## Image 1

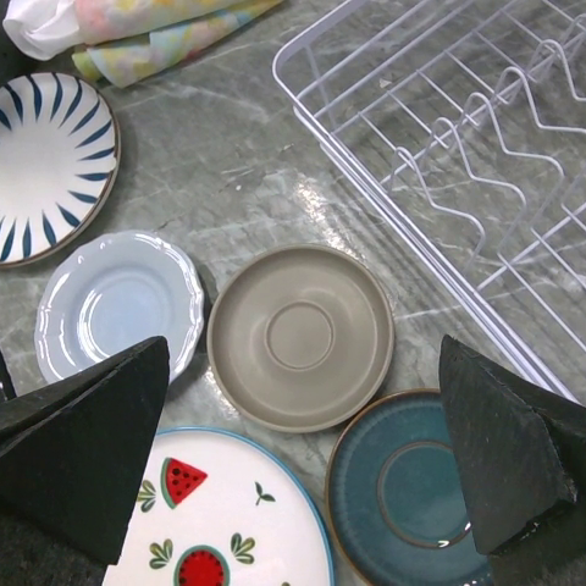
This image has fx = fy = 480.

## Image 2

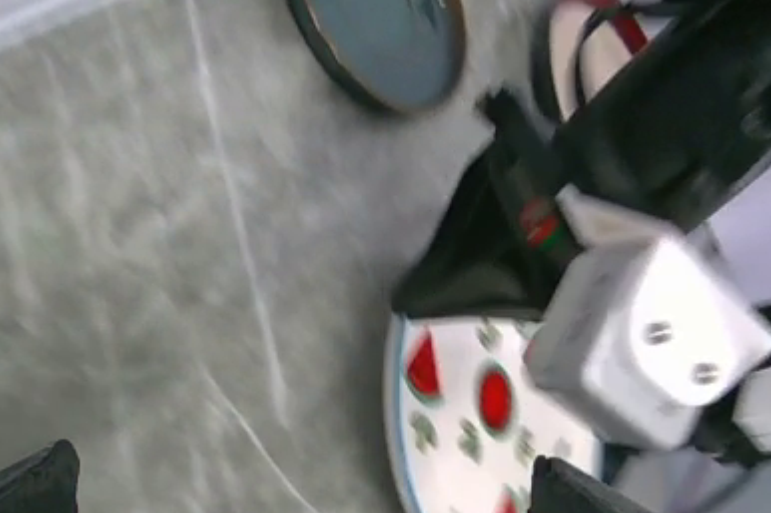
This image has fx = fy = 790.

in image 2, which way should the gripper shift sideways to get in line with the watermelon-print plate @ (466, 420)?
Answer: Right.
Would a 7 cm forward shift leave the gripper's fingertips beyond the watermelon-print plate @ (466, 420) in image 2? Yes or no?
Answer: No.
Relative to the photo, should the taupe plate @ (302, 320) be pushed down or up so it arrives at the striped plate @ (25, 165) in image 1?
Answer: Up.
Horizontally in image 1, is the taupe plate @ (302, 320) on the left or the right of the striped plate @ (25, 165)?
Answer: Right.
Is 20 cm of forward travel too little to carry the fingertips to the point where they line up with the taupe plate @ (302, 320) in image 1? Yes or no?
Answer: No.
